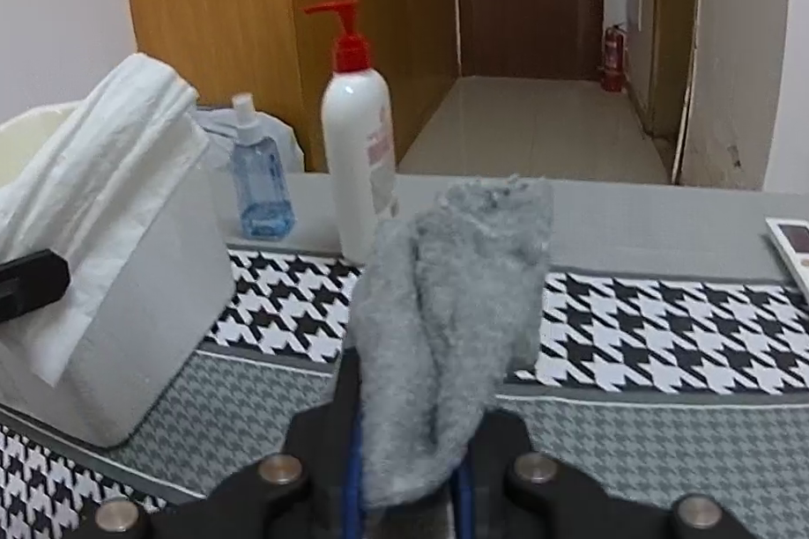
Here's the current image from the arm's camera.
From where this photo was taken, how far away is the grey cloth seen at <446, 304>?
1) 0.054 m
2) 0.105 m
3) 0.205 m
2
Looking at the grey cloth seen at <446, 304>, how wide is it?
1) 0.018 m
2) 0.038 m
2
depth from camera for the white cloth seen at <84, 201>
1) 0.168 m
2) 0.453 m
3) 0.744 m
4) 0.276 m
1
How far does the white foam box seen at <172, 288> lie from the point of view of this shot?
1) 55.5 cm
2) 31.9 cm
2
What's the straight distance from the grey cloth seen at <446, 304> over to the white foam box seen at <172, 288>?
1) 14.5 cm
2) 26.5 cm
2
